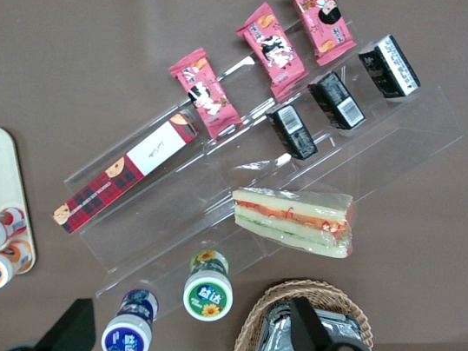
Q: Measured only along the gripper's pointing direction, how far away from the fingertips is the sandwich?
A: about 8.1 inches
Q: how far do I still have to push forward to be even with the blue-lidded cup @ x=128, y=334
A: about 8.0 inches
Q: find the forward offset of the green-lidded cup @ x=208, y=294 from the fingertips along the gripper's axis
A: about 7.9 inches
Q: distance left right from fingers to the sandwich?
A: right 3.7 inches
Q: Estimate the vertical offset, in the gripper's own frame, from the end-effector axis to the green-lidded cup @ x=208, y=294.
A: down 3.7 inches
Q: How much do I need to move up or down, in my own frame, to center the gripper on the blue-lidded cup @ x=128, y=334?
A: down 5.6 inches
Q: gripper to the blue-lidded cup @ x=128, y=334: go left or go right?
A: left
